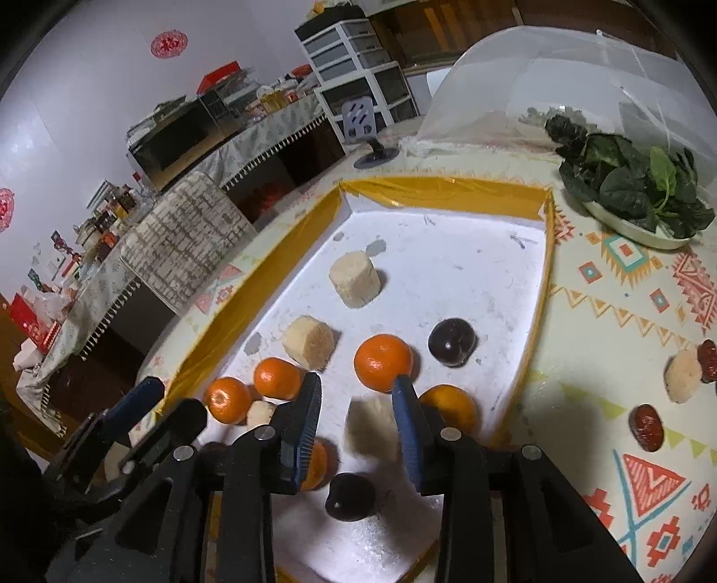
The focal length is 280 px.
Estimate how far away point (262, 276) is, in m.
0.255
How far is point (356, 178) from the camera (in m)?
0.396
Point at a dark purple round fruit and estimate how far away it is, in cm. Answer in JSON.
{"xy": [451, 341], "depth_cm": 14.8}
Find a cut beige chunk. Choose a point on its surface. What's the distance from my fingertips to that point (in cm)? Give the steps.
Where the fingertips would meet: at (356, 385), depth ≈ 12.9 cm
Cut beige chunk: at (307, 341), depth ≈ 18.2 cm
Forward = object depth − fingertip depth = 18.2 − 12.9 = 5.3 cm
Right of the fingertips ≈ -3.2 cm
Down from the fingertips ≈ -1.6 cm
Total distance = √(forward² + right² + down²) = √(5.3² + (-3.2)² + (-1.6)²) = 6.4 cm
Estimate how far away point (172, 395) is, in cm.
19.4
